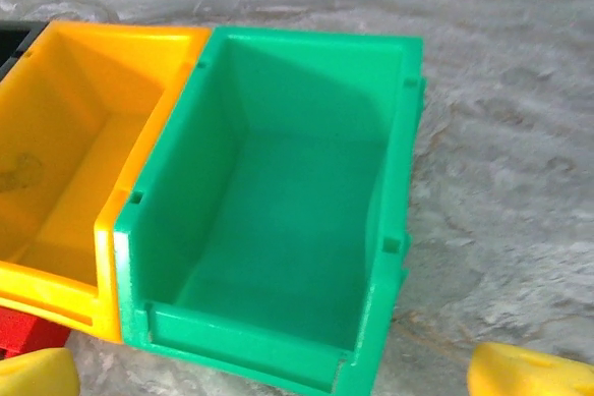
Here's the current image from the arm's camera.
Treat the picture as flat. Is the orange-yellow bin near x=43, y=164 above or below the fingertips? Above
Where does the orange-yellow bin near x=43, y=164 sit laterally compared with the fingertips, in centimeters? Left 15.4 centimeters
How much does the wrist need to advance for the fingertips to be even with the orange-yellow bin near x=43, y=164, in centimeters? About 18.7 centimeters
